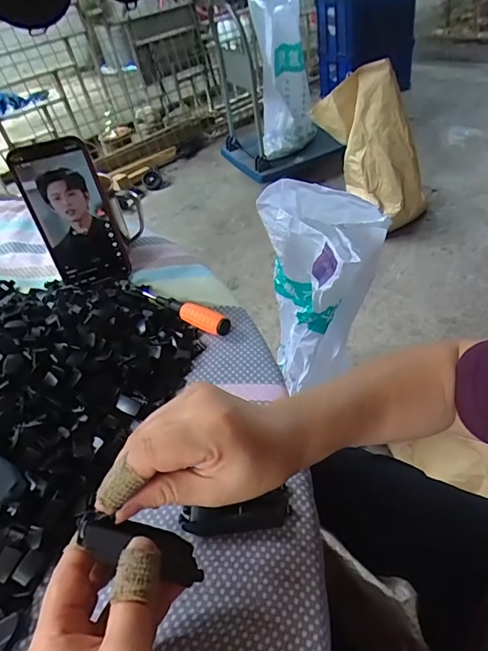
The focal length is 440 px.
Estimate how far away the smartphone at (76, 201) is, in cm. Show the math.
Edge pixels: (39, 141), (105, 282)
True size across the view: about 17.0 cm
Size in pixels = sqrt((105 - 39)^2 + (282 - 141)^2) = 156 px
Distance = focal length * true size / size in pixels = 440 * 17.0 / 156 = 47.9 cm
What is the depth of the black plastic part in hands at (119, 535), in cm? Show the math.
Edge pixels: (77, 539), (203, 572)
True size across the view: about 7.2 cm
Size in pixels = sqrt((203 - 77)^2 + (572 - 539)^2) = 130 px
Distance = focal length * true size / size in pixels = 440 * 7.2 / 130 = 24.4 cm
